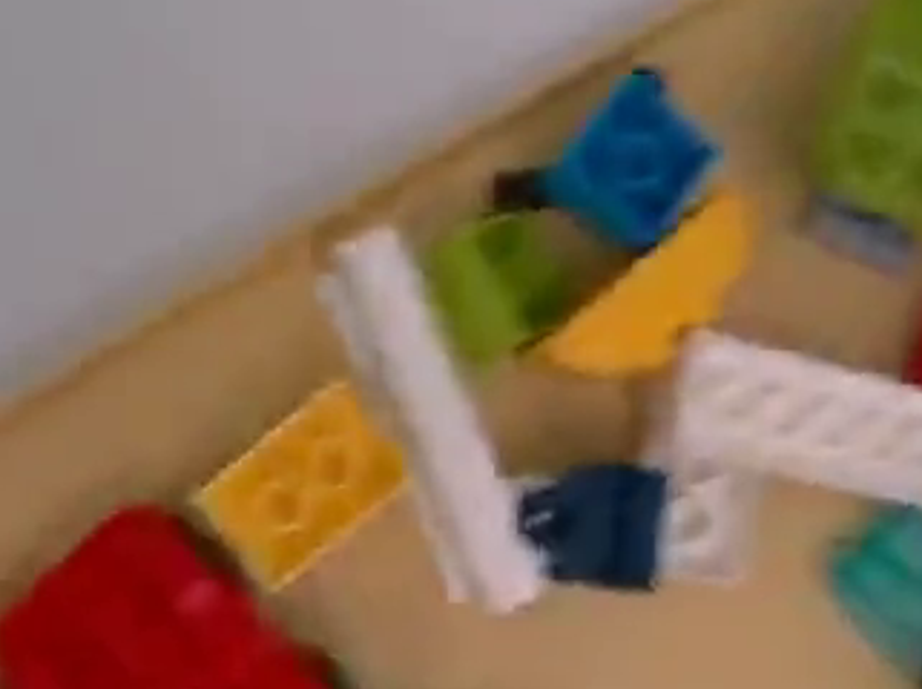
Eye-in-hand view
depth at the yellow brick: 28 centimeters.
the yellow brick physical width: 3 centimeters.
